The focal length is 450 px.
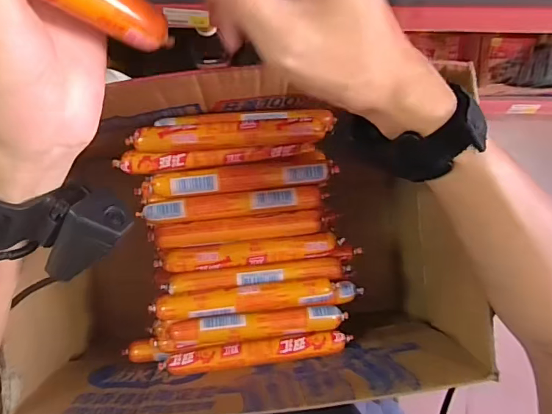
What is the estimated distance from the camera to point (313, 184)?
395mm

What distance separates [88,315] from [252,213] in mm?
252

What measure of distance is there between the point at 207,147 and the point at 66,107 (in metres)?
0.178

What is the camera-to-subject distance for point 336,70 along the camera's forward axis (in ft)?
0.715

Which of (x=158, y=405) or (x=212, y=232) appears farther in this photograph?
(x=212, y=232)

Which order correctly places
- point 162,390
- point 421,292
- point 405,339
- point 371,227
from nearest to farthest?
point 162,390, point 405,339, point 421,292, point 371,227

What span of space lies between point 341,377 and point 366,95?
225 mm

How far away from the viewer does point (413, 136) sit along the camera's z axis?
0.256m

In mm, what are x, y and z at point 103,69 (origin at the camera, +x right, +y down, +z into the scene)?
(-89, -70, 229)

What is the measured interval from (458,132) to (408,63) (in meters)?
0.045

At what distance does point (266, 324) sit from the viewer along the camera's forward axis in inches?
14.82

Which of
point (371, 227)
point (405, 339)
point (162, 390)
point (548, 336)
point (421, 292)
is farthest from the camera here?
point (371, 227)

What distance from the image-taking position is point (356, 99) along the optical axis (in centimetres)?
23.4

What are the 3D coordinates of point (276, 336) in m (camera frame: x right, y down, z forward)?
(0.000, 0.112, 0.383)

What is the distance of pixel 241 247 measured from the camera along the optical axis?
0.387m

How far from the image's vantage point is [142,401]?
0.342 metres

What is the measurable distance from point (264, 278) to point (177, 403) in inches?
4.83

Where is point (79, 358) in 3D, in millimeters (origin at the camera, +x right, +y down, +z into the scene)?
(-201, 155, 440)

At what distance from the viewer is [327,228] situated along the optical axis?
414 millimetres

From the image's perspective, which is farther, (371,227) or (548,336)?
(371,227)

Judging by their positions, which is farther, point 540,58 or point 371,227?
point 540,58

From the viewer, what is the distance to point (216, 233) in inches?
15.11

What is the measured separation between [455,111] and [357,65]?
0.210 ft
